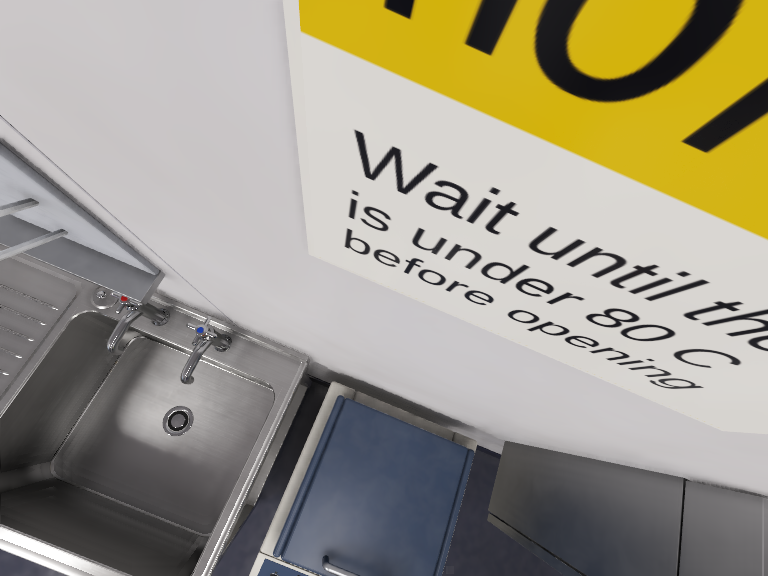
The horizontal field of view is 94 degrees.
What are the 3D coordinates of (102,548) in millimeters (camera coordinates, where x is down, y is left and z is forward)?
(613, 663, 846)

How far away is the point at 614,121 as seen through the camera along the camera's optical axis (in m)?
0.093

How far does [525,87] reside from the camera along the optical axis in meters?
0.093

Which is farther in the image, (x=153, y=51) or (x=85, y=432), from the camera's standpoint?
(x=85, y=432)

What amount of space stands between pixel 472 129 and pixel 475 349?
256 millimetres

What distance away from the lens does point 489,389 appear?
477 mm

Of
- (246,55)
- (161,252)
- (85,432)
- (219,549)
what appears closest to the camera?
(246,55)

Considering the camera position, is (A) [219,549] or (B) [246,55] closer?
(B) [246,55]

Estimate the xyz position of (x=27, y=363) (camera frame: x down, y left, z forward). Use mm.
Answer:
(187, 881, 888)

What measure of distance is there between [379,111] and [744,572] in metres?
0.649

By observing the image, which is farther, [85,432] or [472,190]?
[85,432]

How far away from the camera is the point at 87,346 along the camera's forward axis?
40.38 inches

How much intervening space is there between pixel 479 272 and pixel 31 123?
0.317 metres

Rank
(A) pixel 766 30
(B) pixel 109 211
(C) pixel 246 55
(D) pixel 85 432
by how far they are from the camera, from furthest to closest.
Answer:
1. (D) pixel 85 432
2. (B) pixel 109 211
3. (C) pixel 246 55
4. (A) pixel 766 30

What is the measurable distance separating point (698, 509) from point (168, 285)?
3.152ft

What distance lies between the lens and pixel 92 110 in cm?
19.9

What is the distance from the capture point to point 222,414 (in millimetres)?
1174

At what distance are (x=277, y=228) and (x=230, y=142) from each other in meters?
0.081

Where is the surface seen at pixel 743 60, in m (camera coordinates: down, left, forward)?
(-0.046, -0.072, 0.072)

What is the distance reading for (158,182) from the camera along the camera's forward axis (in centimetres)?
25.8

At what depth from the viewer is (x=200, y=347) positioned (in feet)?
2.728

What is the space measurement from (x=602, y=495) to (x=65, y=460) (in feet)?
4.648

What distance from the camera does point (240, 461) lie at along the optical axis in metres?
1.142
